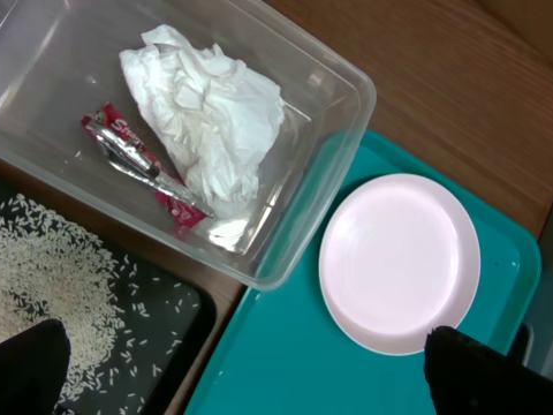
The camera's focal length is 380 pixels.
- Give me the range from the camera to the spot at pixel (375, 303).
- around 15.9 in
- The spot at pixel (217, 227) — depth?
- around 14.1 in
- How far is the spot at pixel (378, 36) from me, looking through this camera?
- around 16.3 in
